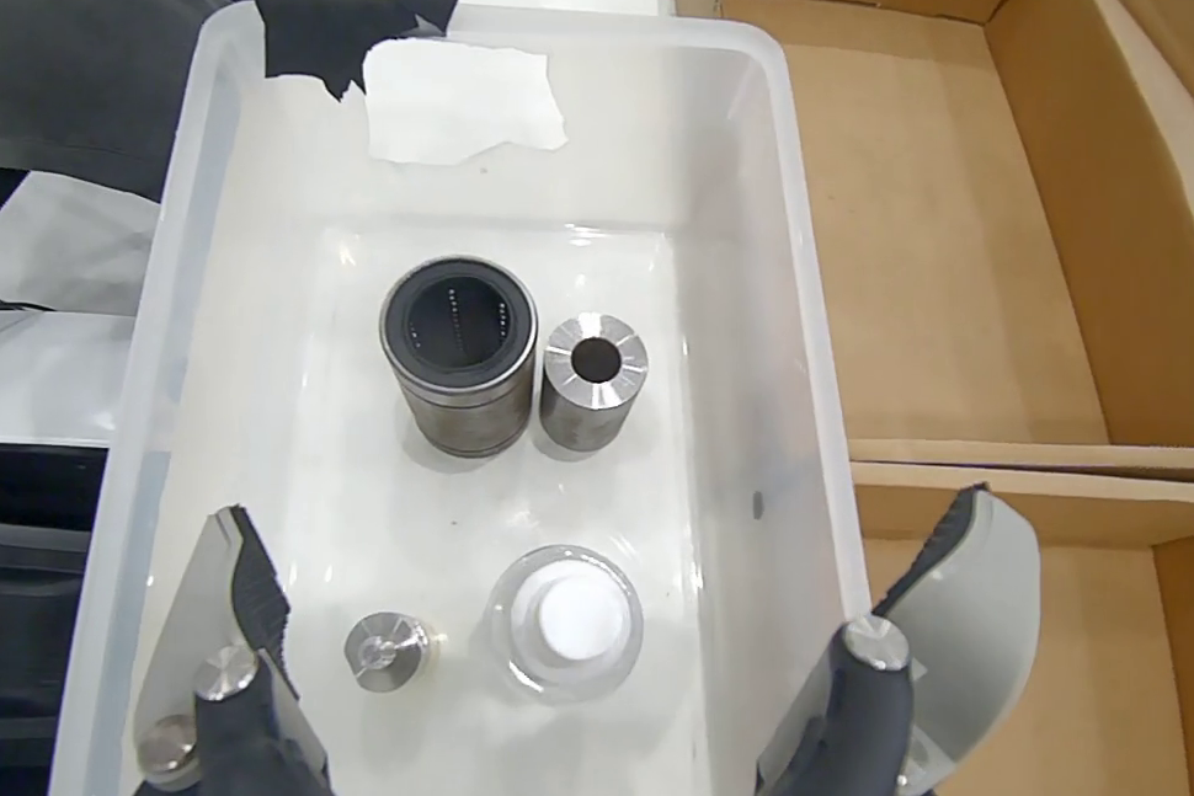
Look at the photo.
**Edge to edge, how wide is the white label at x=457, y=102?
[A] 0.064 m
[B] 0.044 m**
B

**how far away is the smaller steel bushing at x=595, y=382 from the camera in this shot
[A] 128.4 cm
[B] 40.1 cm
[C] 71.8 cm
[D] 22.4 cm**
D

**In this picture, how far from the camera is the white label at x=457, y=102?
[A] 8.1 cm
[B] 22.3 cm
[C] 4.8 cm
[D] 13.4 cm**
B

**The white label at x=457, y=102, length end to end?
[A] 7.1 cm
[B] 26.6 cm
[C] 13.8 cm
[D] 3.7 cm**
A

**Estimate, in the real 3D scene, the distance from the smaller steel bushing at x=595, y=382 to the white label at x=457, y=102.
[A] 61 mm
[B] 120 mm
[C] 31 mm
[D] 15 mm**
B

